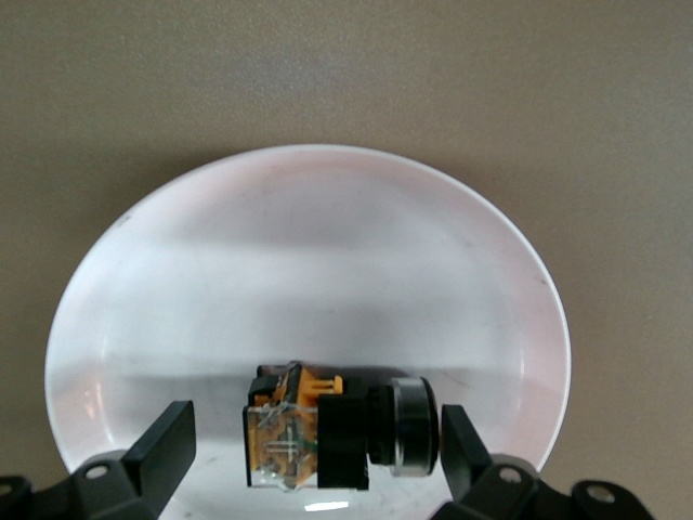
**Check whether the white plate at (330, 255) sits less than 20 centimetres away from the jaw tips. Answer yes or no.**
Yes

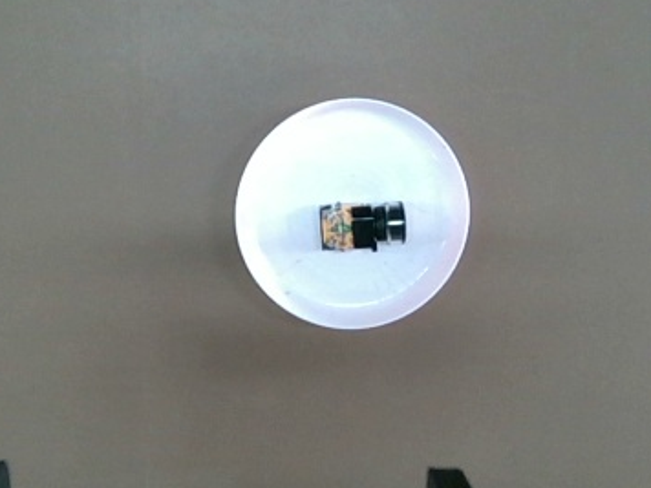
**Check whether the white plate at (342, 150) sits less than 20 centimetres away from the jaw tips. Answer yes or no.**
No

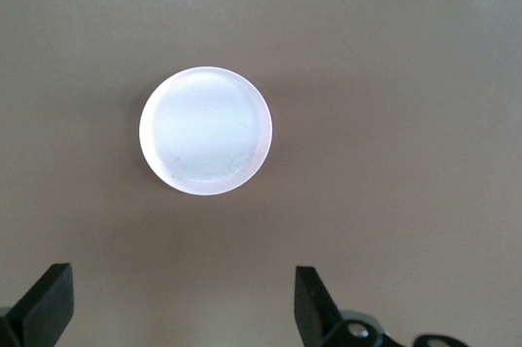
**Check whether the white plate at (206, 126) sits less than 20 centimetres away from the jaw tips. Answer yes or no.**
No

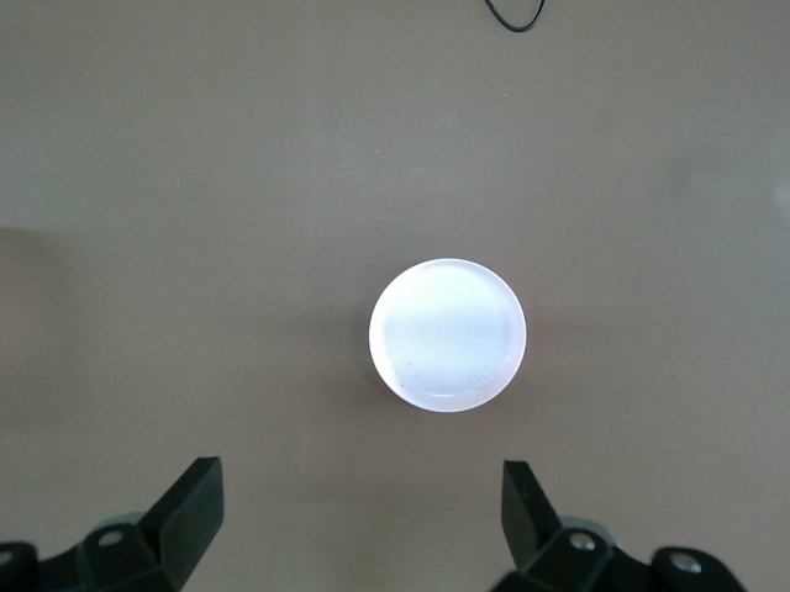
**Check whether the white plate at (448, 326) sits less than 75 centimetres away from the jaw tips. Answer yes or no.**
Yes

